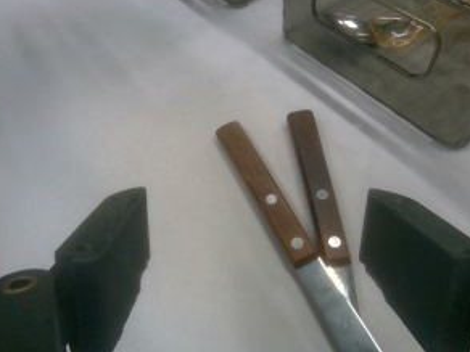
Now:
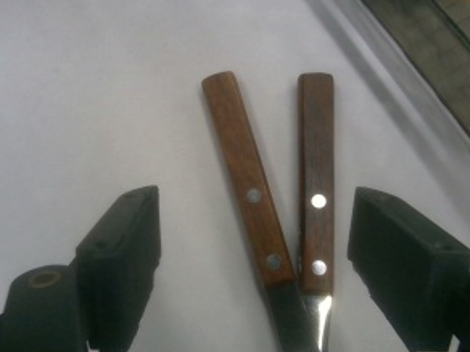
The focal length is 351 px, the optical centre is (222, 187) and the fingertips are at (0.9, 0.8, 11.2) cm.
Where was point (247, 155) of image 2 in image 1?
[260, 172]
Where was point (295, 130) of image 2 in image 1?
[293, 153]
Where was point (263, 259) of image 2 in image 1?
[288, 243]
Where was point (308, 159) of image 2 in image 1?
[307, 169]
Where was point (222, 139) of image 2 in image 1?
[238, 166]
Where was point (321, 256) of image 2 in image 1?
[334, 233]
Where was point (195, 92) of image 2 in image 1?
[211, 141]
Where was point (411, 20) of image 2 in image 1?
[358, 66]
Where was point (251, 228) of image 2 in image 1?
[274, 223]
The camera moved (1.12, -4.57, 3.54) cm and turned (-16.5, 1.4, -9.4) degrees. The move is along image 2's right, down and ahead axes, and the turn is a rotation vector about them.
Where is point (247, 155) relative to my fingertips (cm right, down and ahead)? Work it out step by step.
Same point in image 1: (260, 172)
Lens distortion: small
Corrected for the turn = (260, 172) rotated by (16.5, -1.4, 9.4) degrees = (264, 73)
Disparity in y = 73 - 155 = -82 px
Pixels from centre = 73 - 187 = -114 px
Depth = (focal length * move down - pixels from centre * move ahead) / disparity = (351 * (-4.57) - (-114) * 3.54) / (-82) = (-1604.07 - (-403.56)) / (-82) = -1200.51 / (-82) = 14.6 cm
Right of the camera = (x - centre x) * depth / focal length = (247 - 222) * 14.6 / 351 = 1.0 cm
Down from the camera = (y - centre y) * depth / focal length = (155 - 187) * 14.6 / 351 = -1.3 cm
Offset = (right, down, depth) - fingertips = (1.0, -1.3, 14.6) - (0.9, 0.8, 11.2) = (0.1, -2.1, 3.4) cm
Would the fingertips close on that exact spot? no
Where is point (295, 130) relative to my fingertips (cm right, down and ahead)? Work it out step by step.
Same point in image 1: (293, 153)
Lens distortion: small
Corrected for the turn = (293, 153) rotated by (16.5, -1.4, 9.4) degrees = (302, 59)
Disparity in y = 59 - 130 = -71 px
Pixels from centre = 59 - 187 = -128 px
Depth = (focal length * move down - pixels from centre * move ahead) / disparity = (351 * (-4.57) - (-128) * 3.54) / (-71) = (-1604.07 - (-453.12)) / (-71) = -1150.95 / (-71) = 16.2 cm
Right of the camera = (x - centre x) * depth / focal length = (295 - 222) * 16.2 / 351 = 3.4 cm
Down from the camera = (y - centre y) * depth / focal length = (130 - 187) * 16.2 / 351 = -2.6 cm
Offset = (right, down, depth) - fingertips = (3.4, -2.6, 16.2) - (0.9, 0.8, 11.2) = (2.5, -3.4, 5.0) cm
Would the fingertips close on that exact spot? no
